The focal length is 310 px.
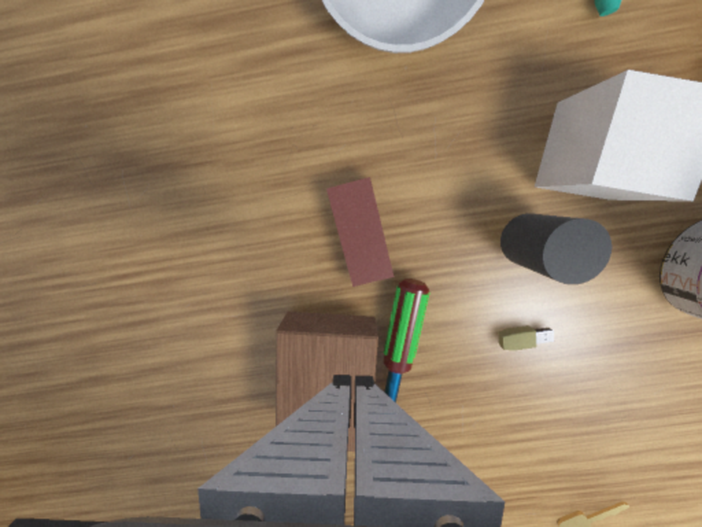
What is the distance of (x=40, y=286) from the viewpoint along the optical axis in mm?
215

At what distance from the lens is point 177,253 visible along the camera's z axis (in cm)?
20.9

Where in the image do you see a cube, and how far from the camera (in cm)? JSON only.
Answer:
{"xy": [627, 140], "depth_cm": 14.4}

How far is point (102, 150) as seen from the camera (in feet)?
0.643

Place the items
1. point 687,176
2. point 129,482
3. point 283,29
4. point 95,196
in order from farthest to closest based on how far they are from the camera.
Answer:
point 129,482 > point 95,196 > point 283,29 > point 687,176

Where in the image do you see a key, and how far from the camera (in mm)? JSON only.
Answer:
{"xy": [590, 519], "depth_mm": 245}

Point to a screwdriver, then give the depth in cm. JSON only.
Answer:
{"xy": [403, 331], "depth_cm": 19.5}

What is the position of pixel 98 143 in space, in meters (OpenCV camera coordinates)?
(-0.158, -0.075, 0.195)

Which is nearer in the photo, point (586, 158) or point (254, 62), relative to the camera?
point (586, 158)

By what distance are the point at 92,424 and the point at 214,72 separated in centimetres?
26.8

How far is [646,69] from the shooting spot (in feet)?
0.595

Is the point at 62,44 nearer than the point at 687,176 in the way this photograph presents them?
No

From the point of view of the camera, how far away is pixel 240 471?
64 mm

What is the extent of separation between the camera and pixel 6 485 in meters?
0.251

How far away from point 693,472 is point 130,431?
1.406 ft

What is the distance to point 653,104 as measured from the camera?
140 mm

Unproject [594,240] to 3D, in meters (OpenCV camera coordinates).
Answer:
(0.120, -0.011, 0.155)

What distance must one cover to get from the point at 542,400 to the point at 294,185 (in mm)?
231

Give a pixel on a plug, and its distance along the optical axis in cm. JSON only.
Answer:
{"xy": [524, 338], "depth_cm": 20.7}

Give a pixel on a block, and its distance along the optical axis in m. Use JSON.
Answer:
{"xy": [361, 231], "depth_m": 0.189}

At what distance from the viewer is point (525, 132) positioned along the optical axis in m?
0.190

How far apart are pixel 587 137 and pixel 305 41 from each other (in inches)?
6.33

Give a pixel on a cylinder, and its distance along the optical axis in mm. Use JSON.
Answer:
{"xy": [557, 246], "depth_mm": 156}
